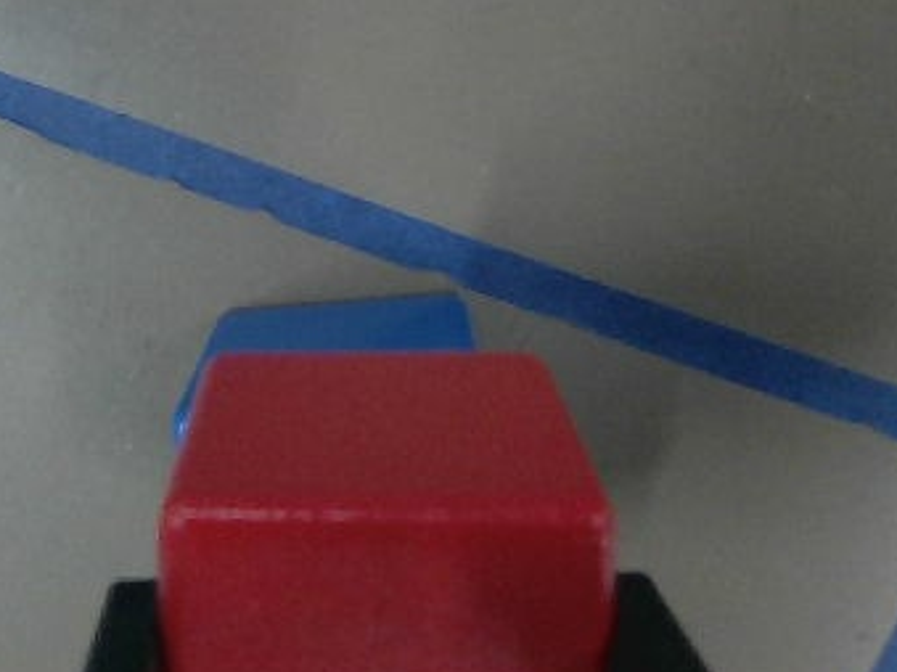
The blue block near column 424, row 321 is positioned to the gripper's right.
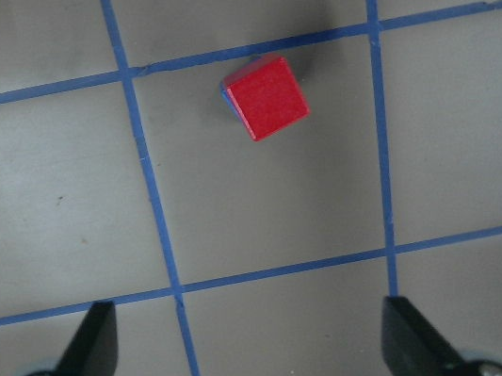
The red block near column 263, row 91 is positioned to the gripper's right.
